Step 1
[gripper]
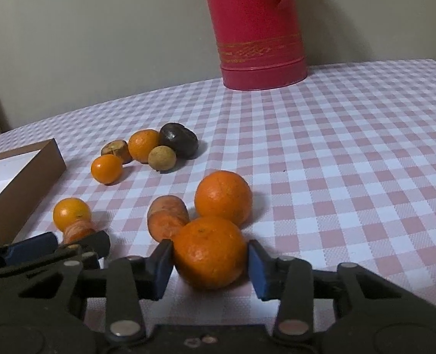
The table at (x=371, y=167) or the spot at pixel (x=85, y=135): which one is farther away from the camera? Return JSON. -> {"answer": "spot at pixel (x=85, y=135)"}
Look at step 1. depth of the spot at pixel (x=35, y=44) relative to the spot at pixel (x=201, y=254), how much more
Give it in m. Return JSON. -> {"answer_m": 0.429}
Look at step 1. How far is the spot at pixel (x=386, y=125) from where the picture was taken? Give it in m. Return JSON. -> {"answer_m": 0.267}
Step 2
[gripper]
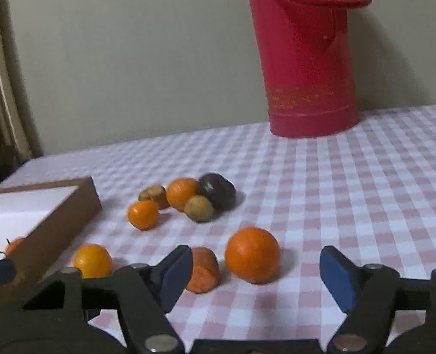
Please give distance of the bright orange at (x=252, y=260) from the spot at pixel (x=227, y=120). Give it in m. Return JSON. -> {"answer_m": 0.474}
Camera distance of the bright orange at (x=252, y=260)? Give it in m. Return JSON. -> {"answer_m": 0.202}
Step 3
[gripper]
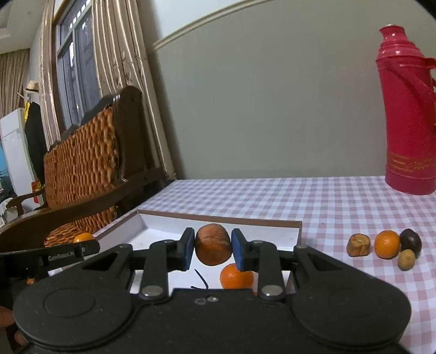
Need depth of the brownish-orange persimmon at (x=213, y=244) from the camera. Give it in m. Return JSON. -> {"answer_m": 0.125}
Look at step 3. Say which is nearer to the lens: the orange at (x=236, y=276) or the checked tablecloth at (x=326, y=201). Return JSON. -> {"answer": "orange"}
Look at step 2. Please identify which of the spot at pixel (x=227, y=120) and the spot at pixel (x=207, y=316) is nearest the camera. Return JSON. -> {"answer": "spot at pixel (x=207, y=316)"}
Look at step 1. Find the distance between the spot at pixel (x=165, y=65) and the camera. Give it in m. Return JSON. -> {"answer_m": 0.569}
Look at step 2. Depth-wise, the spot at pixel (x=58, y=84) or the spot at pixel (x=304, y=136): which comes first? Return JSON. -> {"answer": "spot at pixel (x=304, y=136)"}
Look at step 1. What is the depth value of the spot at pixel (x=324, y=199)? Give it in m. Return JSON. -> {"answer_m": 0.197}
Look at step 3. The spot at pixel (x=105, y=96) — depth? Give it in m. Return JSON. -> {"answer_m": 0.731}
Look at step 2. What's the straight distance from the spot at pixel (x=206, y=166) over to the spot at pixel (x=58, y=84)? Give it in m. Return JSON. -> {"answer_m": 0.534}
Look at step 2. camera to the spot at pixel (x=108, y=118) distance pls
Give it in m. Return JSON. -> {"answer_m": 0.722}
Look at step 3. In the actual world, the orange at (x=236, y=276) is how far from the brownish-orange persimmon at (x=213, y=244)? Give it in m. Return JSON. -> {"answer_m": 0.102}
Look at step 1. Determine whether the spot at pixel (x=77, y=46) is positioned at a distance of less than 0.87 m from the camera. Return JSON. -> {"answer": true}
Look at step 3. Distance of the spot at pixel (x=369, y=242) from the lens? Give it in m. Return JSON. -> {"answer_m": 0.194}
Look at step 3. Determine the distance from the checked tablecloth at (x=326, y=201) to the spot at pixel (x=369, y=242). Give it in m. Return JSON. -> {"answer_m": 0.173}
